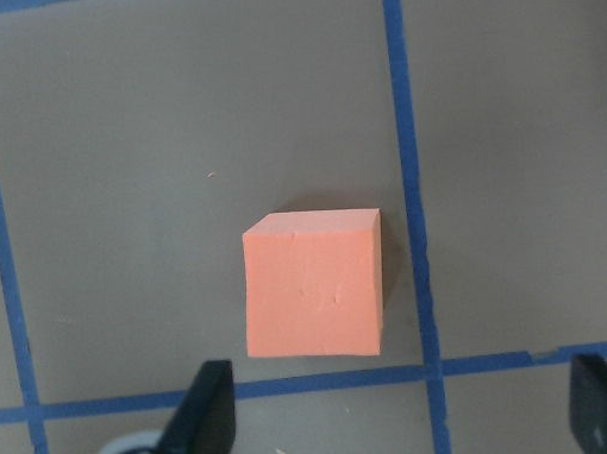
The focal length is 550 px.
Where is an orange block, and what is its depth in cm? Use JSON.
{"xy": [313, 263], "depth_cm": 24.9}
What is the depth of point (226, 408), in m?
0.138
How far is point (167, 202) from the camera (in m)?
0.312
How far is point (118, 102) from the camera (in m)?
0.308
